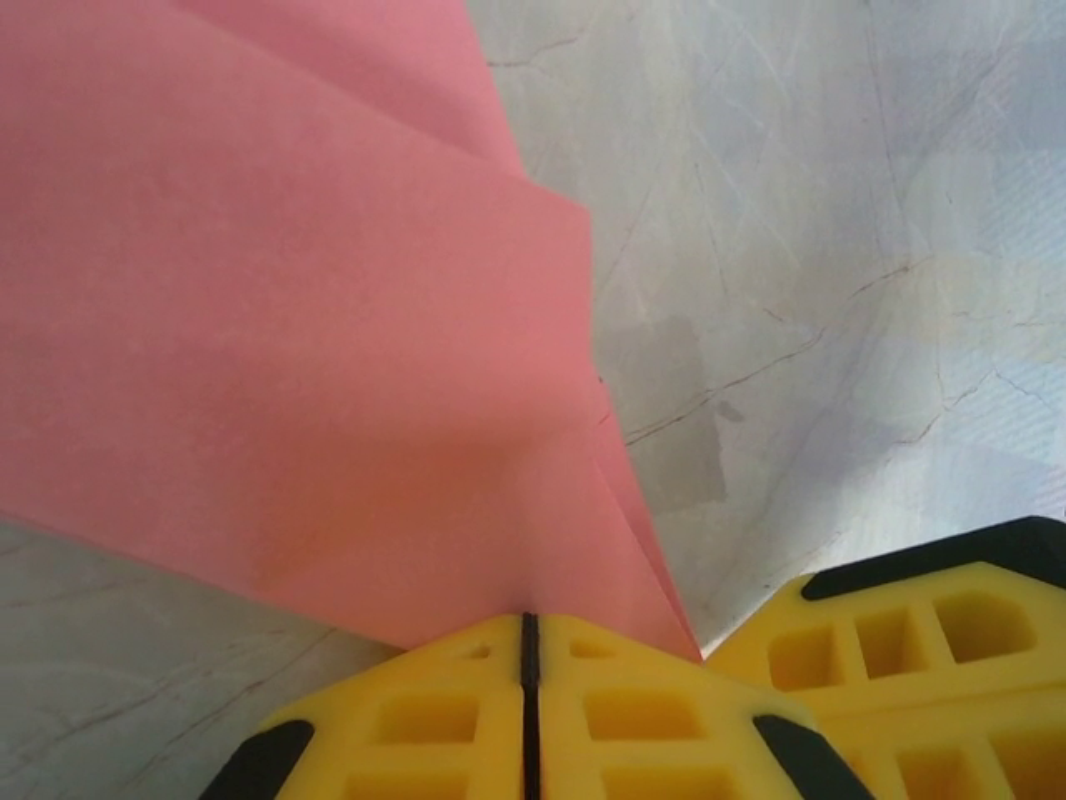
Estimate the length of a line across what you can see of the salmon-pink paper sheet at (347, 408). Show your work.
Actual size ≈ 5.7 cm
Opposite edges: (347, 85), (347, 627)
Size in the image = 627 - 85 = 542 px
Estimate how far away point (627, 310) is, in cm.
9.3
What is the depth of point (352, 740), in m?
0.060
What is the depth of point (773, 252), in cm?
11.2
